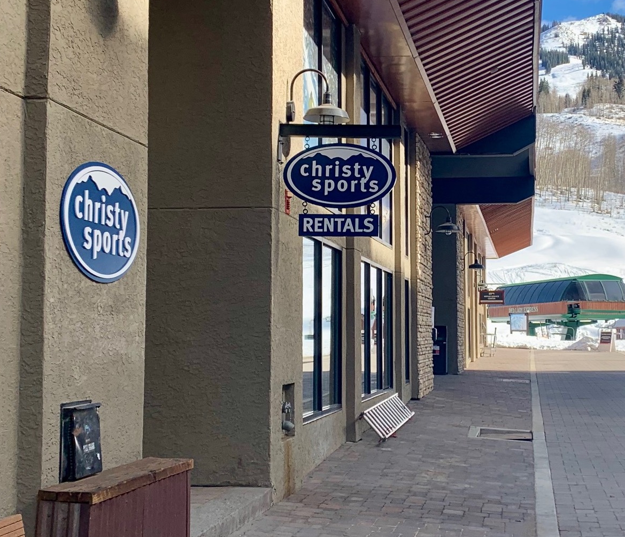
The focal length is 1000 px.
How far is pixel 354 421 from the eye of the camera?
1220 cm

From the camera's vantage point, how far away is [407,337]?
17902 millimetres

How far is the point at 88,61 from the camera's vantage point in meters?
4.98

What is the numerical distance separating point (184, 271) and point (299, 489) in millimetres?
2259

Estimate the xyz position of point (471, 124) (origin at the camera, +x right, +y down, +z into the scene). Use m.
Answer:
(3.07, -2.77, 19.14)

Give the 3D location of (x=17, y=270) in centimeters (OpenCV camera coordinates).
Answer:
(-131, 1, 448)

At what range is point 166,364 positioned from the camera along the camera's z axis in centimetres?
821

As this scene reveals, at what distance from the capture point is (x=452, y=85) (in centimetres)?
1545

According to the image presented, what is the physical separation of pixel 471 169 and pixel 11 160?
17957 mm

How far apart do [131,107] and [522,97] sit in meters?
13.7

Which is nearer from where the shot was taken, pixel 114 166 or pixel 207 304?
pixel 114 166

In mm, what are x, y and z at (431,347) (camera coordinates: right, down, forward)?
(2360, 1566, 19837)

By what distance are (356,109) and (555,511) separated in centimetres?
574

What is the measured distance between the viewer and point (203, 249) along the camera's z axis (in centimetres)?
819

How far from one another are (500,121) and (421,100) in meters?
4.76

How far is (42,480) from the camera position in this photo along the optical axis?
4481 millimetres

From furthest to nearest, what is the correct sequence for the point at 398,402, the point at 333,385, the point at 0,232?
the point at 398,402 > the point at 333,385 > the point at 0,232

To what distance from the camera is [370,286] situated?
44.5 feet

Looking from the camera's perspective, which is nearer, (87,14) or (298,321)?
(87,14)

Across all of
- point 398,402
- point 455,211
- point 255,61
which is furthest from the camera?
point 455,211

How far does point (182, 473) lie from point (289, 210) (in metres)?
3.76

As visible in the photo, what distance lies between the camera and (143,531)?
4822mm
